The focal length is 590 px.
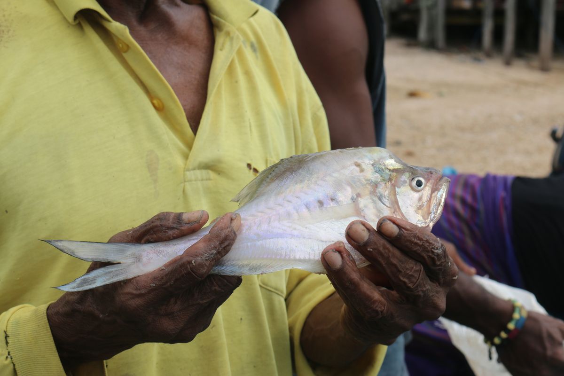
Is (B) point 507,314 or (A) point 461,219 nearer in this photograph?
(B) point 507,314

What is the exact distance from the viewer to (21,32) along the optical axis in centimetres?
139

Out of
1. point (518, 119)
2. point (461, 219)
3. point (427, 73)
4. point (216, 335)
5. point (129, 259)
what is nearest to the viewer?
point (129, 259)

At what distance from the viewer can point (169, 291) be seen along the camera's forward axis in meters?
1.14

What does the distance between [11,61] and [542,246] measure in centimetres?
277

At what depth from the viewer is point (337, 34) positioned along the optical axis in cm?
223

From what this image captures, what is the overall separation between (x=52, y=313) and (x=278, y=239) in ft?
1.65

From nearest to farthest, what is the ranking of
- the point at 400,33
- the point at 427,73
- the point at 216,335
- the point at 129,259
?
the point at 129,259 < the point at 216,335 < the point at 427,73 < the point at 400,33

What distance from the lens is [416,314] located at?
4.54ft

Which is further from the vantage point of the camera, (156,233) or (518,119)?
(518,119)

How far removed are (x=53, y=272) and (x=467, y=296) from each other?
2.02 meters

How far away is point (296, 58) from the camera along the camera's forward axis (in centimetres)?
186

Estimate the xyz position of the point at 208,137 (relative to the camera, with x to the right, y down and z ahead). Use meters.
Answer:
(-0.19, -0.13, 1.49)

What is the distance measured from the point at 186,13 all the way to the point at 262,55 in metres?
0.25

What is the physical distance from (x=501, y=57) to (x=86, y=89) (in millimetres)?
13453

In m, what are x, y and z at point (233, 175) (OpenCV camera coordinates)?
(-0.12, -0.03, 1.52)

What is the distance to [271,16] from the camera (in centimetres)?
188

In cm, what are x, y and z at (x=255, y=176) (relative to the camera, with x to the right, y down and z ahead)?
(-7, -3, 157)

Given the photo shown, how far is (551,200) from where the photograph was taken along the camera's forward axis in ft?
10.4

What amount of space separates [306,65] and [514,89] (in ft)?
29.8

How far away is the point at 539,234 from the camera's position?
315cm

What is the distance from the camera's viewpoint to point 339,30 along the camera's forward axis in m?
2.24

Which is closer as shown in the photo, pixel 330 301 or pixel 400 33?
pixel 330 301
